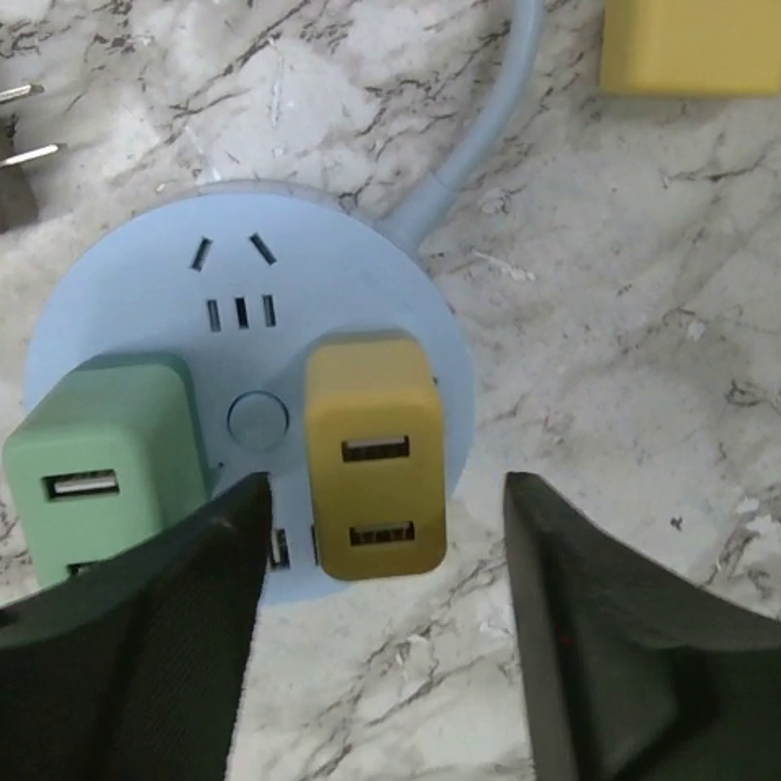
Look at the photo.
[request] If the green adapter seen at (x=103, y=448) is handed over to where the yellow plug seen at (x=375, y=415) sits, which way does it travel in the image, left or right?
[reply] right
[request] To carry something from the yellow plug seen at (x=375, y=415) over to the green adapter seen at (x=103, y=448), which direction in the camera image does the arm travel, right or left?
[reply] left
